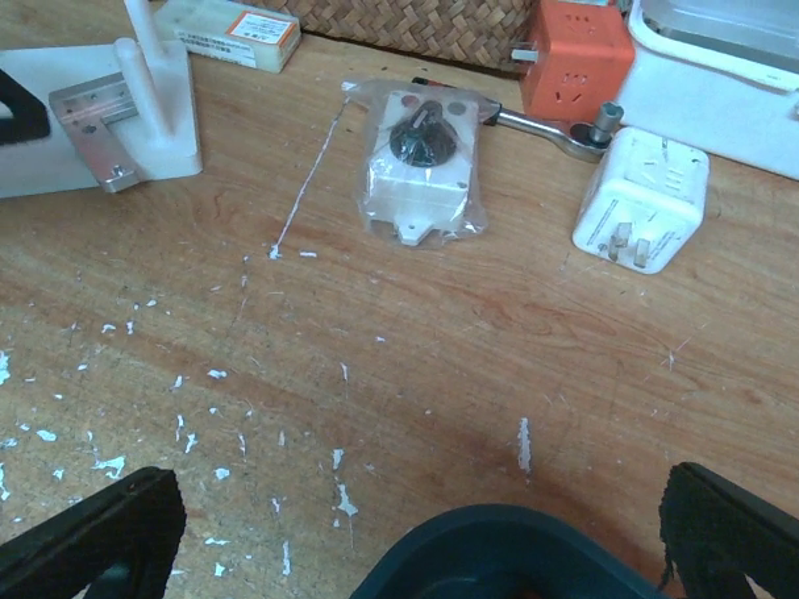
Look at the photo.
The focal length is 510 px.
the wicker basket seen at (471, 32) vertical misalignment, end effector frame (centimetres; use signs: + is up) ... +8.8
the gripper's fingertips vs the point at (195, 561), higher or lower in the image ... higher
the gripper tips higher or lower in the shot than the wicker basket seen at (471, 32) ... lower
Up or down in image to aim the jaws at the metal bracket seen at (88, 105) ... up
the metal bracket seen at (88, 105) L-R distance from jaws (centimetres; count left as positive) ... +19.7
